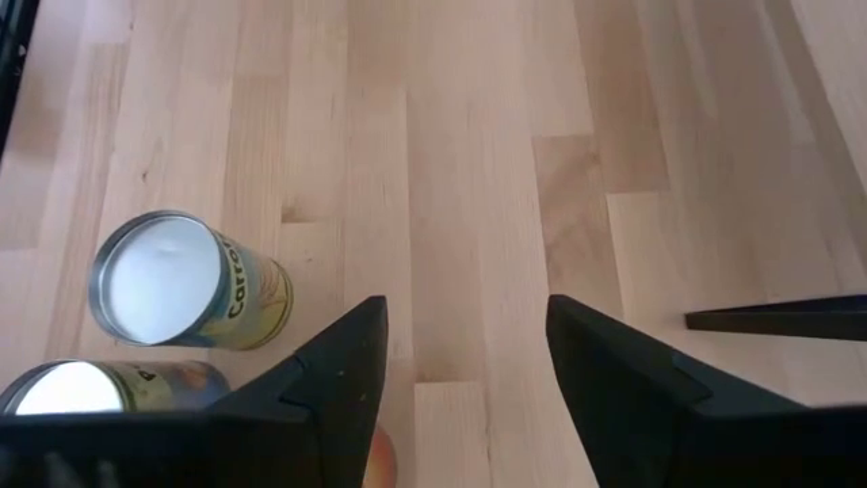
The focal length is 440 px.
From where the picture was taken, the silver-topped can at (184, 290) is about 21 cm away.
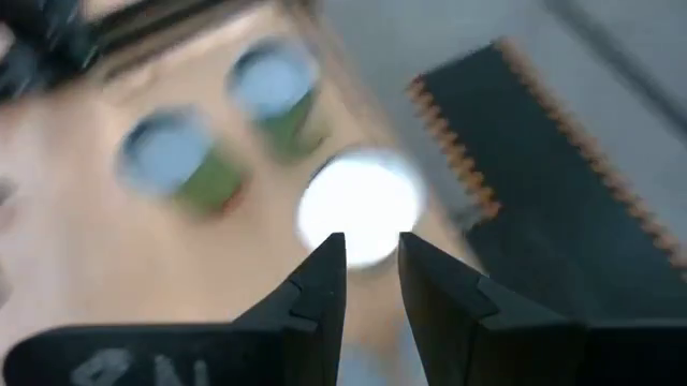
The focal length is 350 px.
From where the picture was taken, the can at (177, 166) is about 24 cm away.
